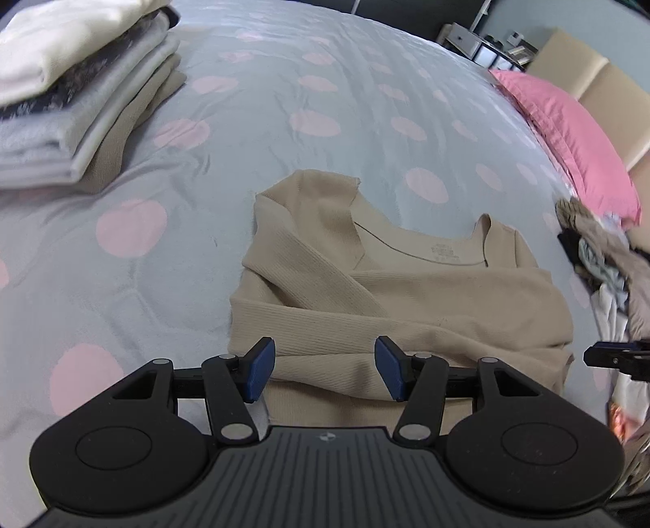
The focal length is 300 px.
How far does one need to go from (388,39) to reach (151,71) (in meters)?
0.92

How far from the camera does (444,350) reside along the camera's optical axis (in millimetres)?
199

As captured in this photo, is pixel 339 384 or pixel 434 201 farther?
pixel 434 201

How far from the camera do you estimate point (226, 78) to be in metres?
0.40

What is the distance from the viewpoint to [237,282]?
0.24 metres

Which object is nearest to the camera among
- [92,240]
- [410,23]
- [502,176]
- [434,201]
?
[92,240]

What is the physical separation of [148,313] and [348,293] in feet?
0.50

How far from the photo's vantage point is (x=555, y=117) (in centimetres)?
72.6

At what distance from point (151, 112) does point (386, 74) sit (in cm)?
53.2

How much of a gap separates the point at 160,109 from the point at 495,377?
1.450 ft

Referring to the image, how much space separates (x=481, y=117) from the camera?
2.146 feet

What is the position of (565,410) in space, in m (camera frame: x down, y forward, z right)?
(0.036, 0.054, 0.062)

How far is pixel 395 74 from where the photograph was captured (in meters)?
0.61

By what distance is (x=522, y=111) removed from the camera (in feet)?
2.94

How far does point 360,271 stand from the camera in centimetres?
26.1

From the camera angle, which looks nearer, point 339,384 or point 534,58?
point 339,384

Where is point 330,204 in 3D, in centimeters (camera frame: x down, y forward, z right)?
(-6.3, 28.5, 0.3)

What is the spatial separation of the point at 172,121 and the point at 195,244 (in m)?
0.20

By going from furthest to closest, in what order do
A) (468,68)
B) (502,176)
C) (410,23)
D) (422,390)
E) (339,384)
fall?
(410,23) > (468,68) > (502,176) > (339,384) > (422,390)

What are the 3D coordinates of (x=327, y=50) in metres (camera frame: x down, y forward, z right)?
(-0.522, 0.581, 0.000)

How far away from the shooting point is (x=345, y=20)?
872 millimetres

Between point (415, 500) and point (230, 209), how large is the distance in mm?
272

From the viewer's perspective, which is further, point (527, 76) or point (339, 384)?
point (527, 76)
